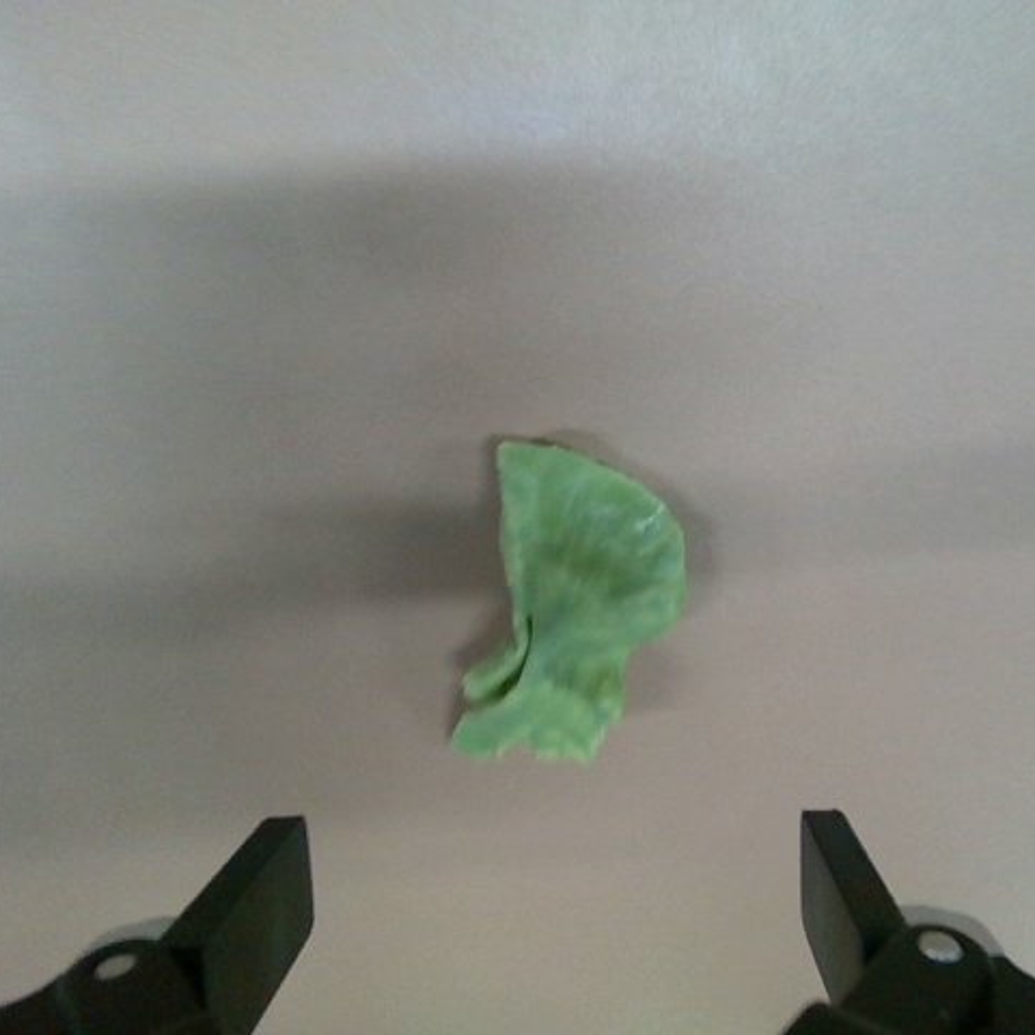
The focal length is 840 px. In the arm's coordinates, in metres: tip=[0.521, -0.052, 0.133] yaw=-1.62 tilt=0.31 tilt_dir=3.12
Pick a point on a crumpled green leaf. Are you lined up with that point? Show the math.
Crumpled green leaf: at (570, 611)
Going straight down, the gripper lands at: (573, 541)
Offset right in the picture ≈ -0.002 m
Offset up in the picture ≈ -0.027 m
Picture right, in the arm's axes = (cos(yaw), sin(yaw)) = (cos(-1.62), sin(-1.62)) = (-0.049, -0.999)
Picture up, in the arm's axes = (-sin(yaw), cos(yaw)) = (0.999, -0.049)
Move = offset right · picture right + offset up · picture up = -0.002 · (-0.049, -0.999) + (-0.027) · (0.999, -0.049) = (-0.027, 0.003) m
Target = tip + move = (0.521, -0.052) + (-0.027, 0.003) = (0.494, -0.049) m
Distance to move = √((-0.027)² + 0.003²) = 0.027 m
Lined up (within 0.02 m)? 0.027 ≥ 0.02, so no
